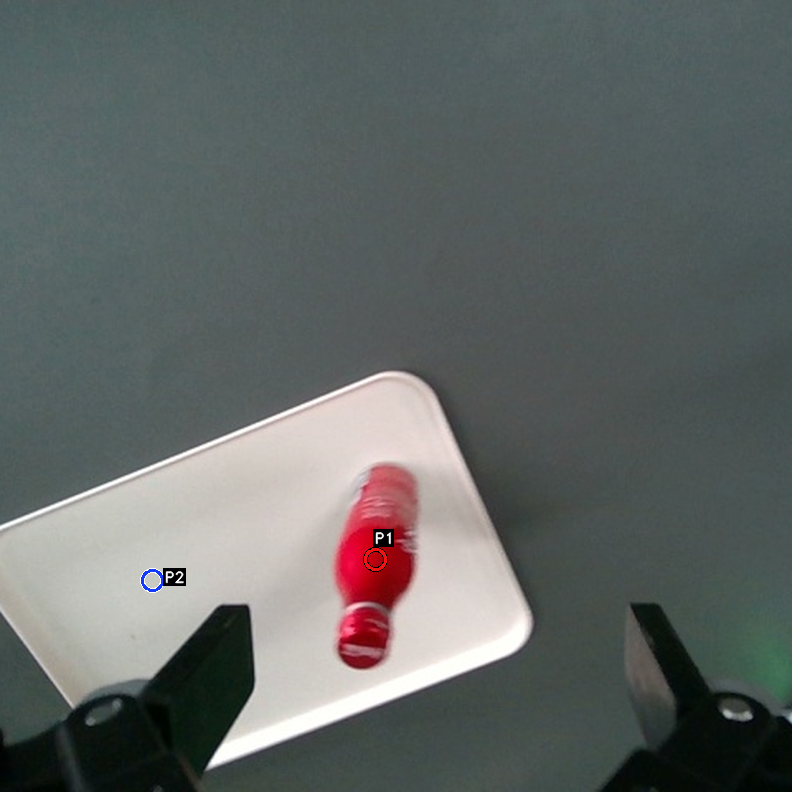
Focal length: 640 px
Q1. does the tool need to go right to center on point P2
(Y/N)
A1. N

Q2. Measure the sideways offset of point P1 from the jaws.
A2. Roughly 4.3 centimetres to the left for point P1.

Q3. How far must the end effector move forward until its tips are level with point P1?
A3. 17.6 centimetres ahead.

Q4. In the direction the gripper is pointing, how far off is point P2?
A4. Roughly 31.2 centimetres ahead of the tips.

